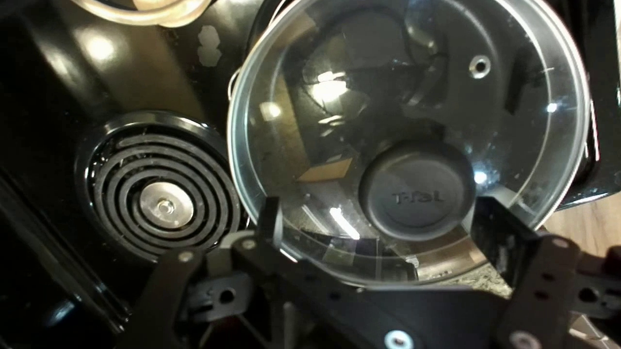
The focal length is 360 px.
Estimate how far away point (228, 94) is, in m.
0.310
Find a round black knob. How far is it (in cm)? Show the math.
Position in the image: (417, 191)
Endpoints: (360, 191), (474, 192)
Size in pixels = √((474 - 360)² + (192 - 191)²) = 114 px
Physical size ≈ 5.1 cm
Distance from the camera = focal length × physical size / size in pixels = 360 × 5.1 / 114 = 16.1 cm
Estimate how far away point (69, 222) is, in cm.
37.9
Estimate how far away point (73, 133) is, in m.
0.335
